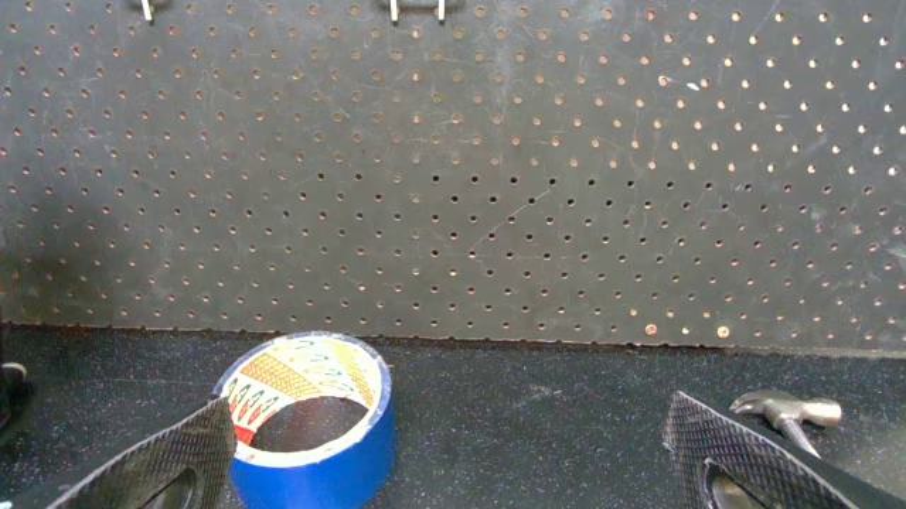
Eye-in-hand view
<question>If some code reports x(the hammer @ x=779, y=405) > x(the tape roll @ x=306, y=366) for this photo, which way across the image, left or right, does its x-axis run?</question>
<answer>right</answer>
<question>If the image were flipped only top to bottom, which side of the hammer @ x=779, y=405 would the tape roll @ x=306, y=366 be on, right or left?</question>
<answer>left</answer>
